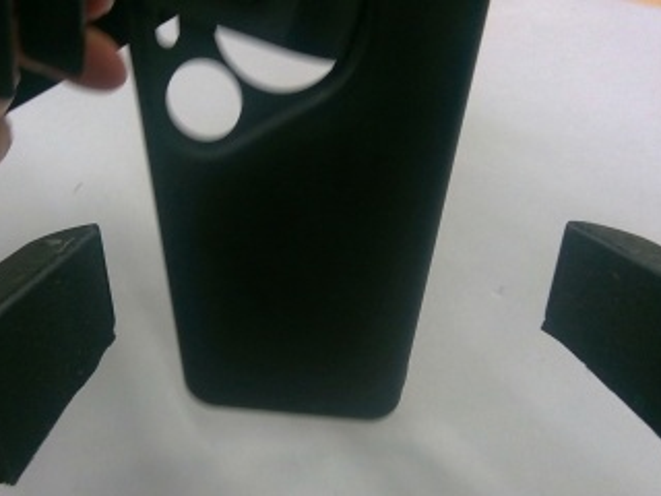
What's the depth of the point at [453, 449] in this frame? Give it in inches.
6.8 in
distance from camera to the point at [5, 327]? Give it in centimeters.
5.8 cm
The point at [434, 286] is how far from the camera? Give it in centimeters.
21.7 cm
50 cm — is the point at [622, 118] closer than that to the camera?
yep
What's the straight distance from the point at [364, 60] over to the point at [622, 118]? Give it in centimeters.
23.3 cm
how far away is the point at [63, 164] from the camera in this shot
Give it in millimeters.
324 mm
